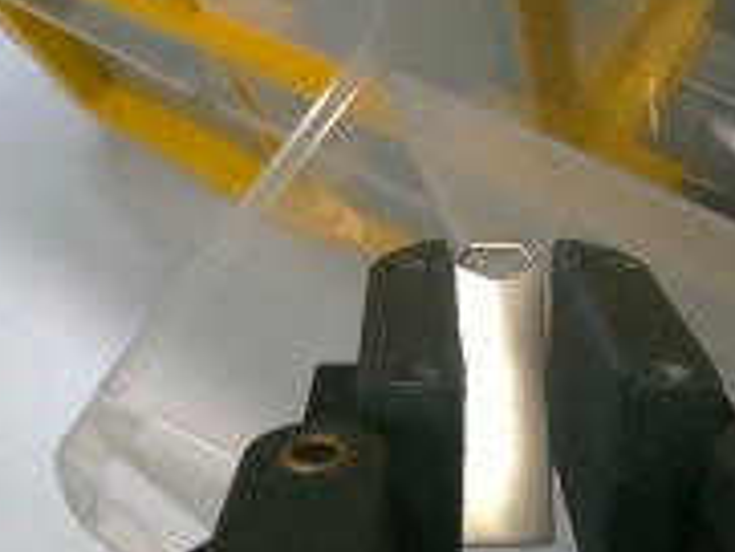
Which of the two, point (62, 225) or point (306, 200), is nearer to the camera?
point (306, 200)

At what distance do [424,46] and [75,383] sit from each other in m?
0.266

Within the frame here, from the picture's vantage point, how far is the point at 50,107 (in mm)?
451

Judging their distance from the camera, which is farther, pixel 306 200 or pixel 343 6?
pixel 343 6

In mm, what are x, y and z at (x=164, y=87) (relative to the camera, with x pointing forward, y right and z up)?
(371, -81, 76)

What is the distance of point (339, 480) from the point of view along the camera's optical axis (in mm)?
70

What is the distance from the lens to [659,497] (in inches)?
3.09

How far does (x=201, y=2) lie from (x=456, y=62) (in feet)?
0.409

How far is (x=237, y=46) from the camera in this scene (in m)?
0.262

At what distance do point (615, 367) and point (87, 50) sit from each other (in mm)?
363

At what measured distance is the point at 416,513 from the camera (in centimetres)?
8.0

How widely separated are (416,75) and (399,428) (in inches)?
3.51

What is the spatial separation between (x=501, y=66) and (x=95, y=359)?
25.0 cm

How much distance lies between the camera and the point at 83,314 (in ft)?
1.263

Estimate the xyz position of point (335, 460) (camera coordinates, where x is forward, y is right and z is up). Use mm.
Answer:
(72, -3, -15)

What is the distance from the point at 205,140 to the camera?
37.9 centimetres

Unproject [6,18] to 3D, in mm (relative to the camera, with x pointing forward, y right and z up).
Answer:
(370, -143, 102)

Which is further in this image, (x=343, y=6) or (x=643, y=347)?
(x=343, y=6)

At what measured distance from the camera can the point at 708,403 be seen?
7.6 cm

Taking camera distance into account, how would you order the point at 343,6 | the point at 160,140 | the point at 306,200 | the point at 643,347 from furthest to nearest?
the point at 160,140 → the point at 343,6 → the point at 306,200 → the point at 643,347

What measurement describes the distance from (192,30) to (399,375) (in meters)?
0.215

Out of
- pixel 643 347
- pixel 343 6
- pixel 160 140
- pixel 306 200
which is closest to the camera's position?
pixel 643 347

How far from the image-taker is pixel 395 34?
5.68 inches
